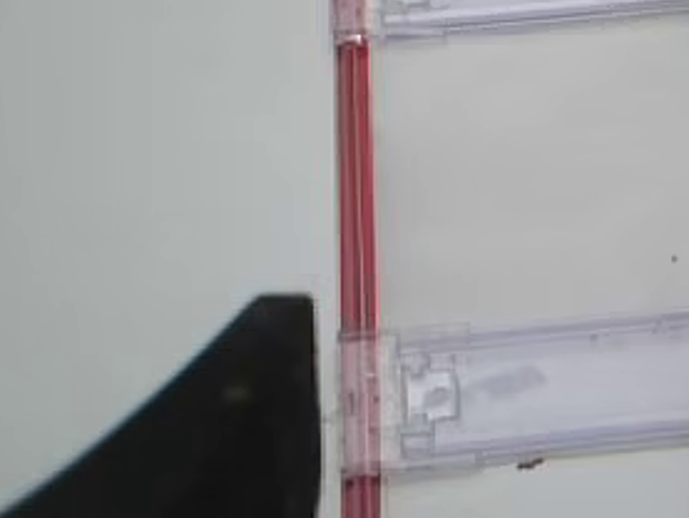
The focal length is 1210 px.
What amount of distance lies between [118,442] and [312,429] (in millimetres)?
29

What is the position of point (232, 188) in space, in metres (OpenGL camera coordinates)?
(-0.034, 0.022, -0.379)

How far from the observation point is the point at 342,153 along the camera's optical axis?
378 mm

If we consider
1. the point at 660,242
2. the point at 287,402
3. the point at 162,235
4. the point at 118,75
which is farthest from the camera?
the point at 118,75

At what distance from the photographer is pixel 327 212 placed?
371mm

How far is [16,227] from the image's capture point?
0.38 meters

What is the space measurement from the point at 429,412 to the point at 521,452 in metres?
0.03

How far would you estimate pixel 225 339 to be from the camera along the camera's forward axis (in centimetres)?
10.9

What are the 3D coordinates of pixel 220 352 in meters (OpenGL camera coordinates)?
(-0.010, -0.008, -0.106)

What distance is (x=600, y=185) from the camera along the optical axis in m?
0.36

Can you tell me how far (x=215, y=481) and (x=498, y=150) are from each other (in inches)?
11.53

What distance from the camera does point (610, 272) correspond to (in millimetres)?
350

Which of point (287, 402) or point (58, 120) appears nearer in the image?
point (287, 402)

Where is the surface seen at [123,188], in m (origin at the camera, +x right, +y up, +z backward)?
(-0.067, 0.022, -0.384)

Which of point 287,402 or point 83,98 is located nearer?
point 287,402

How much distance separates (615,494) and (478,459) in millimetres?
37

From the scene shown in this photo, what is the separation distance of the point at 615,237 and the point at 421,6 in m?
0.10

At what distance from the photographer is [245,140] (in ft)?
1.26

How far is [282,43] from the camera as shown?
1.309 ft

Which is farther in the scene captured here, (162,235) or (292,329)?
(162,235)

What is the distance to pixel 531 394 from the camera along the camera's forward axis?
1.112 ft

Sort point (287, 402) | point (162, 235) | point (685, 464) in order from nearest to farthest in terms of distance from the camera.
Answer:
1. point (287, 402)
2. point (685, 464)
3. point (162, 235)

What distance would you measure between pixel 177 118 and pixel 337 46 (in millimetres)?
55
